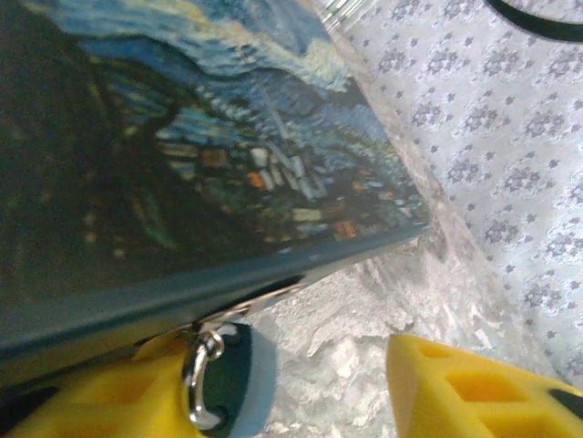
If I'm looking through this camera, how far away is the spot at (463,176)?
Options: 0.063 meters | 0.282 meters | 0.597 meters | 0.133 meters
0.597 meters
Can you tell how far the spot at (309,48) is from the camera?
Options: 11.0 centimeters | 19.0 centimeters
11.0 centimeters
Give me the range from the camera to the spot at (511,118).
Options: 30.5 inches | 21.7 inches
21.7 inches
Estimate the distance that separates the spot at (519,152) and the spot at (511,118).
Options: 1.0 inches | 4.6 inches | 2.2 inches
2.2 inches
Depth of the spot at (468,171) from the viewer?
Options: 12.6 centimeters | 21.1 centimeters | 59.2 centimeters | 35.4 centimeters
59.2 centimeters
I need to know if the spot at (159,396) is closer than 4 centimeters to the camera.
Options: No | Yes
No
